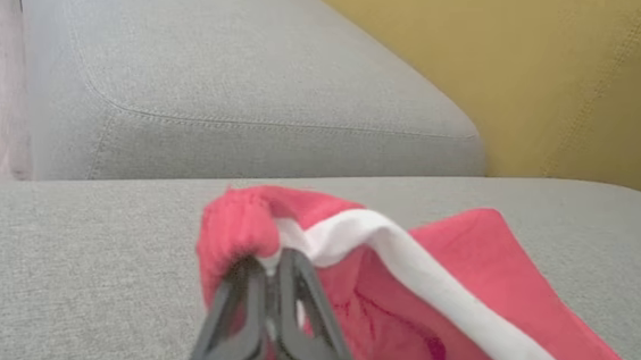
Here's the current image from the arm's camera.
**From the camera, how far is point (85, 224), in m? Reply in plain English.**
From the lens, point (85, 224) is about 0.304m away.

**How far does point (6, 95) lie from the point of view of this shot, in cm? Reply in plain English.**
The z-distance from the camera to point (6, 95) is 114.2cm.

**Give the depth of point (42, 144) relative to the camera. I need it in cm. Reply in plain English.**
From the lens, point (42, 144) is about 64.0cm away.

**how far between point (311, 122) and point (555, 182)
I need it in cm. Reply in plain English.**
The distance separating point (311, 122) and point (555, 182) is roughly 27.9cm.

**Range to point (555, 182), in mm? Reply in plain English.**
Relative to the camera, point (555, 182) sits at a depth of 644mm.

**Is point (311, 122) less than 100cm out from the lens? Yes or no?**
Yes.

